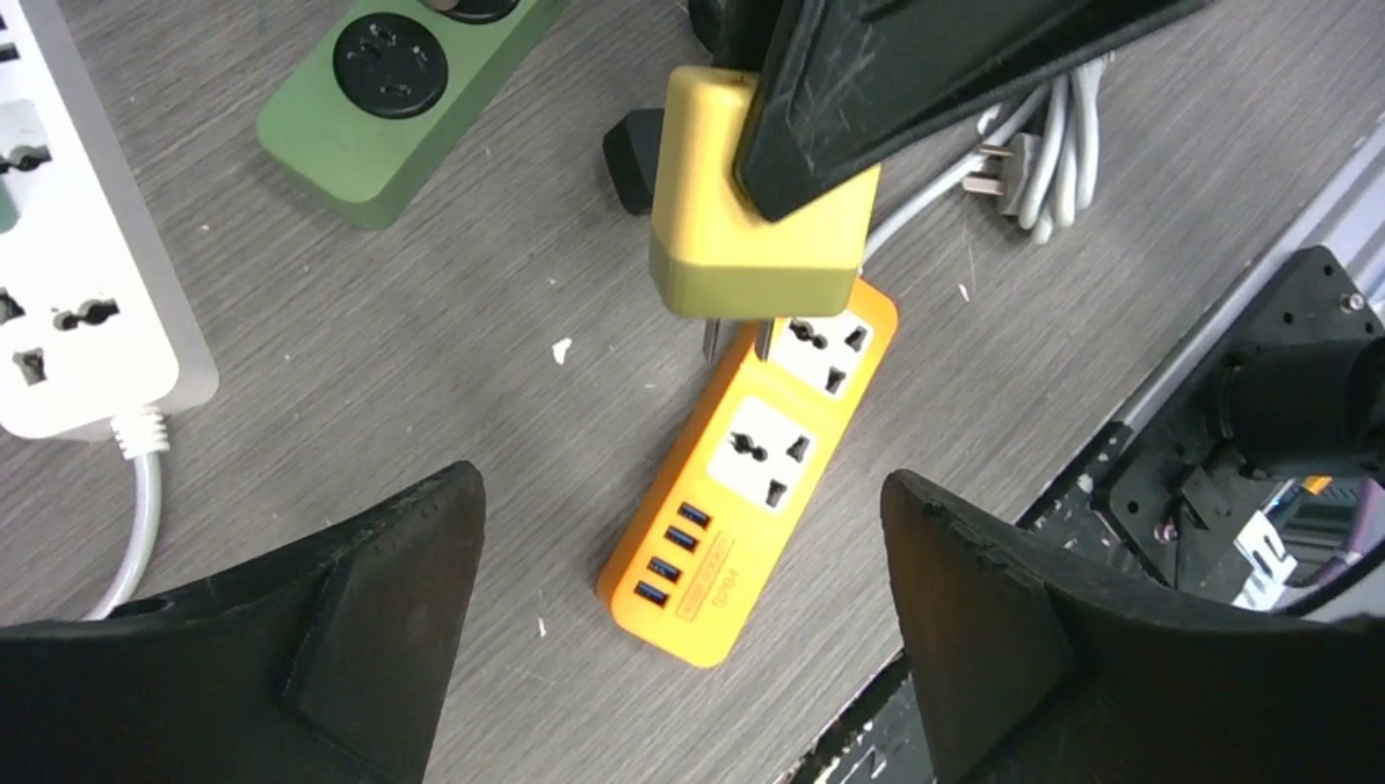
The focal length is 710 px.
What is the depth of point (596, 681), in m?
0.27
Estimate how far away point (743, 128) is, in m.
0.12
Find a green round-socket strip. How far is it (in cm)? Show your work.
Location: (392, 98)
Edge pixels: (334, 65), (446, 65)
Apparent size = 446 - 334 = 112 px
Real size: about 3.6 cm
Distance = focal length * real size / apparent size = 710 * 3.6 / 112 = 22.8 cm
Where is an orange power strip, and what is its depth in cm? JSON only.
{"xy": [748, 472], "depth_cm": 25.9}
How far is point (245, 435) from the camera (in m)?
0.25
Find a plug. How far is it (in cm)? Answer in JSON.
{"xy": [748, 219], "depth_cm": 13.3}
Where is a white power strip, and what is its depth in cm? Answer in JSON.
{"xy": [64, 247], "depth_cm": 20.9}
